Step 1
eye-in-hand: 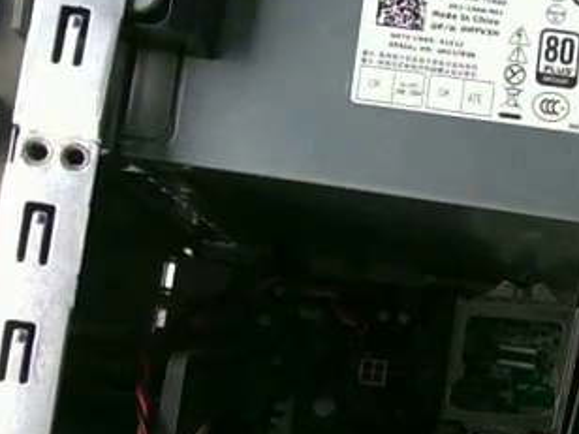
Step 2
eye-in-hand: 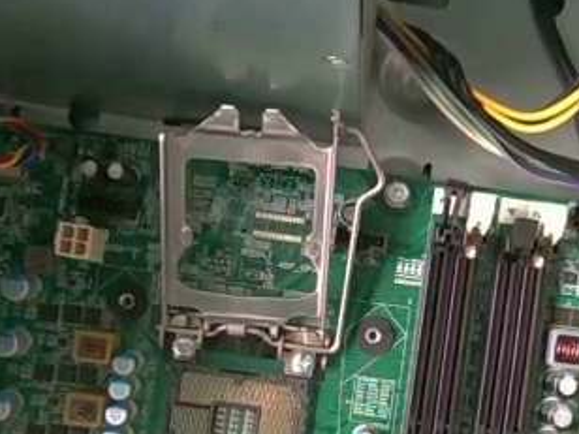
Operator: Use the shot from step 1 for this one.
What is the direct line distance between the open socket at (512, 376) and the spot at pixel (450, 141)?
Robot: 6.2 inches.
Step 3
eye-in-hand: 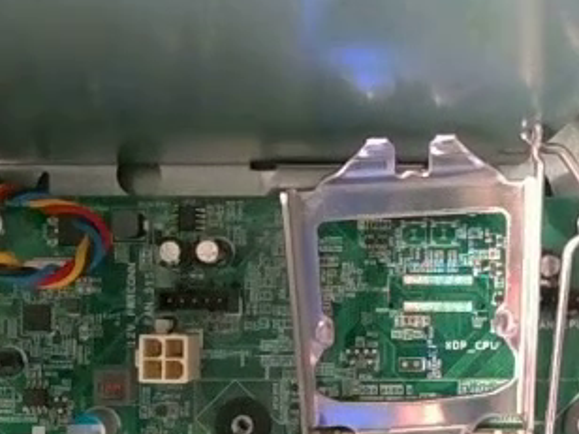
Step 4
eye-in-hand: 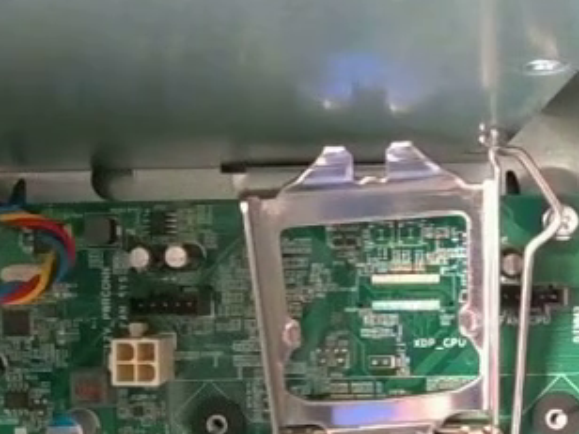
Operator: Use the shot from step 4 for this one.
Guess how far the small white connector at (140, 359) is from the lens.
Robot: 6.0 inches.
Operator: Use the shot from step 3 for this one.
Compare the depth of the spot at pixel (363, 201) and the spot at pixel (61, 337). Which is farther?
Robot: The spot at pixel (61, 337).
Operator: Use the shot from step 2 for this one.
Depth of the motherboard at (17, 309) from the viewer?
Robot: 9.1 inches.
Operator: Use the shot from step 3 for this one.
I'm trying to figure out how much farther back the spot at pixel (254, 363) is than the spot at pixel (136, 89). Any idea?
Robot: 1.6 inches.
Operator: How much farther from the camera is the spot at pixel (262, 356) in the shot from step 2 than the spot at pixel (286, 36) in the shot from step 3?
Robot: 5.0 inches.
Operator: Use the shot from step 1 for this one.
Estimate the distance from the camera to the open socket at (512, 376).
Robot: 11.0 inches.
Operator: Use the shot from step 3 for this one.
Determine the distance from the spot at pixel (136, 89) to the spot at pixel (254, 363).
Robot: 2.6 inches.
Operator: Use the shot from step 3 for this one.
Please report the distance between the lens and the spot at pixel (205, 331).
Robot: 6.3 inches.
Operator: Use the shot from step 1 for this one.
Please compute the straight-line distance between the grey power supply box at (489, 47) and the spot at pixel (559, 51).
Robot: 0.6 inches.
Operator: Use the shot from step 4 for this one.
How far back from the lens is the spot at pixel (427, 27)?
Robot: 3.2 inches.
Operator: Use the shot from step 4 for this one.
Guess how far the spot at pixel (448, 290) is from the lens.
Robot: 6.3 inches.
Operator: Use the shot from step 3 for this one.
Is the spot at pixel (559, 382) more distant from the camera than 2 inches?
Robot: Yes.
